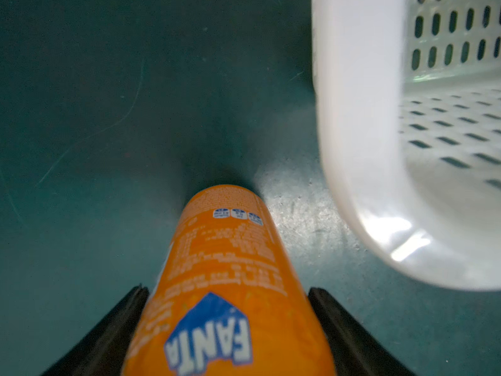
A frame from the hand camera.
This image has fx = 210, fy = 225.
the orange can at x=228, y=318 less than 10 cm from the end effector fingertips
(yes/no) Yes.
